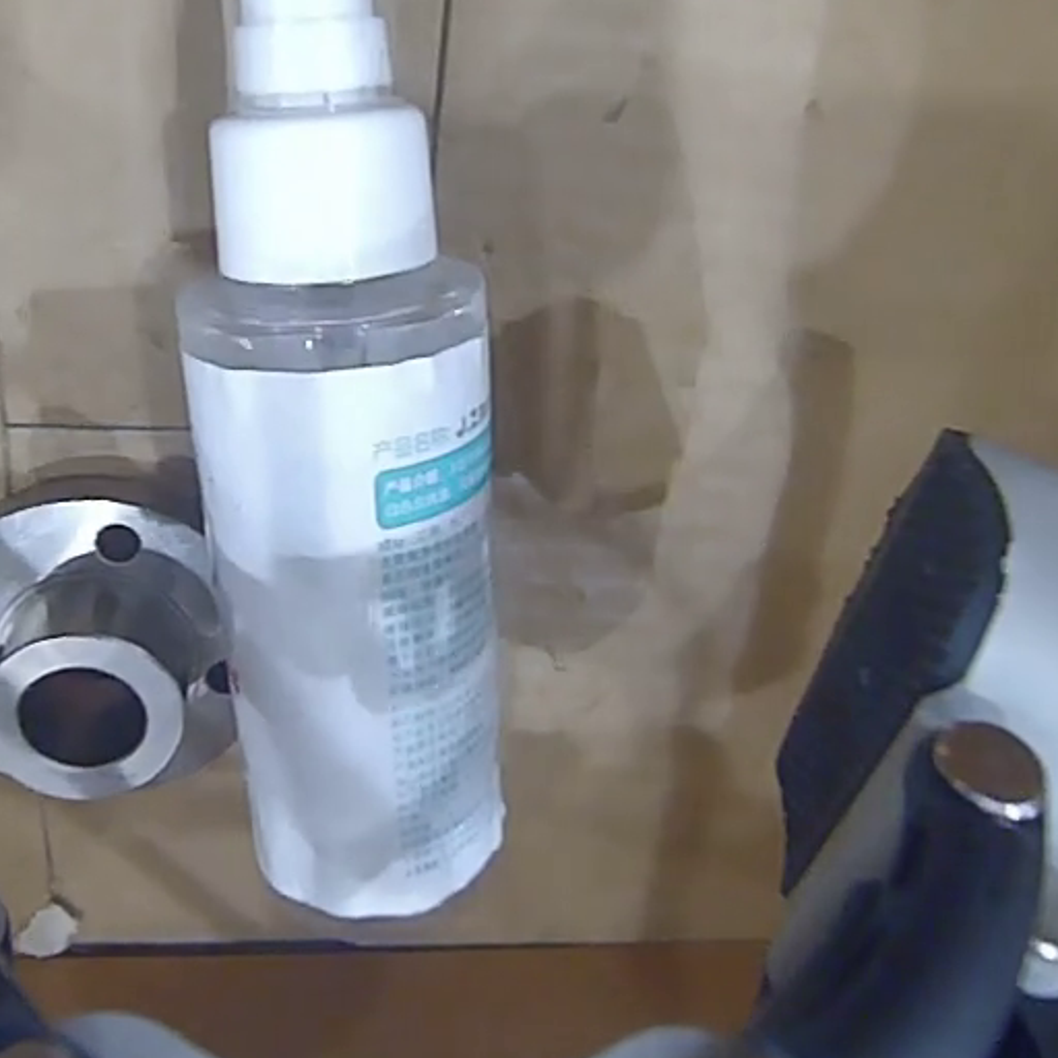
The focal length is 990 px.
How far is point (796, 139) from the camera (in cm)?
13.8
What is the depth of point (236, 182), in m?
0.112
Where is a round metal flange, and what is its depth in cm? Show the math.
Location: (91, 583)
Edges: (82, 478), (104, 796)
Size in the image = √((104 − 82)² + (796 − 478)²) = 319 px
Real size ≈ 4.9 cm
Depth = focal length × real size / size in the image = 990 × 4.9 / 319 = 15.2 cm
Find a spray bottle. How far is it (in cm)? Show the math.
Location: (331, 350)
Edges: (187, 385), (486, 376)
Size in the image = √((486 − 187)² + (385 − 376)²) = 299 px
Real size ≈ 3.6 cm
Depth = focal length × real size / size in the image = 990 × 3.6 / 299 = 11.9 cm
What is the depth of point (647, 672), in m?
0.174
